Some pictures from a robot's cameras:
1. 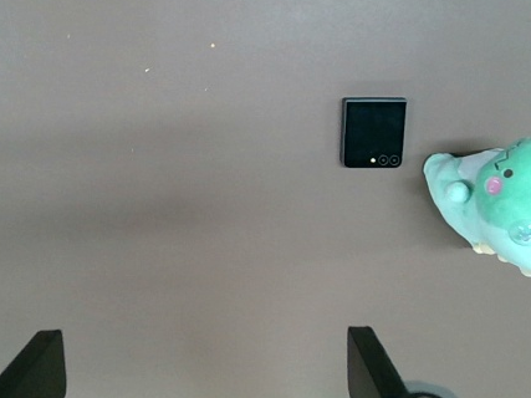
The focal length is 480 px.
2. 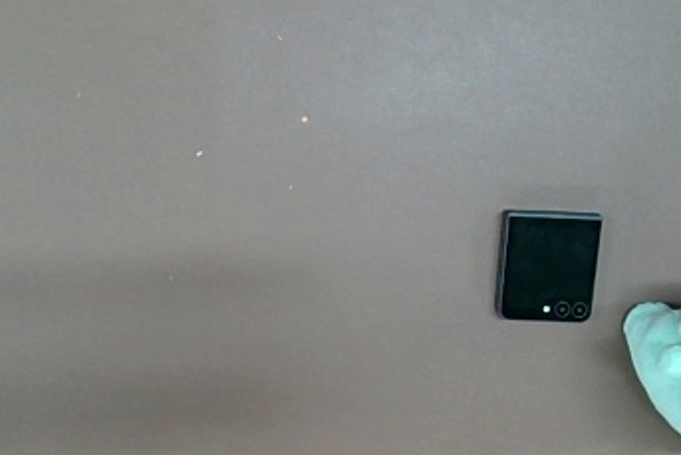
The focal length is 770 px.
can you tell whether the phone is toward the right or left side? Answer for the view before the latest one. Right.
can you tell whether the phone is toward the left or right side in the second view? Right.
